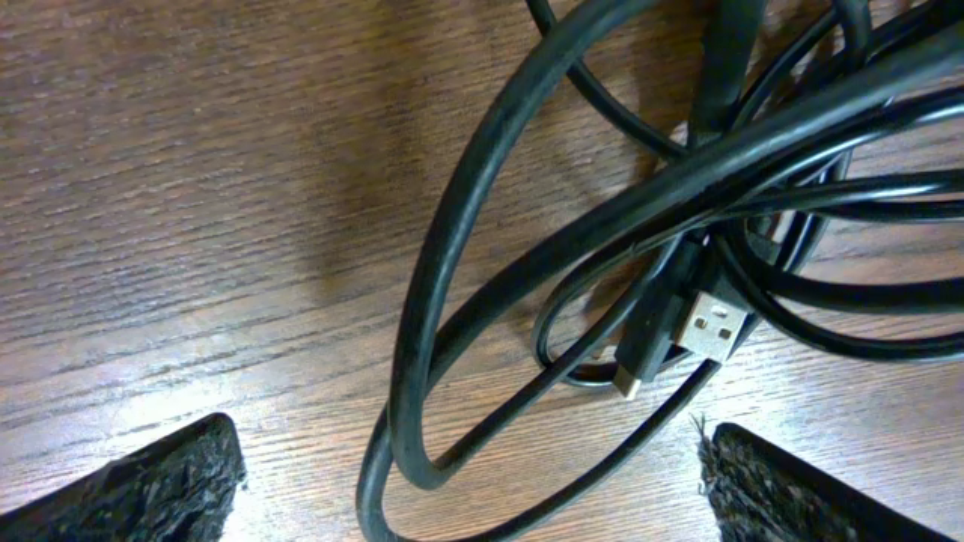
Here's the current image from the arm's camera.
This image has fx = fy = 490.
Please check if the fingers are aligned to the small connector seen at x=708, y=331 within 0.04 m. No
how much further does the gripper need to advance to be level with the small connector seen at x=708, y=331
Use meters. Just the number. 0.023
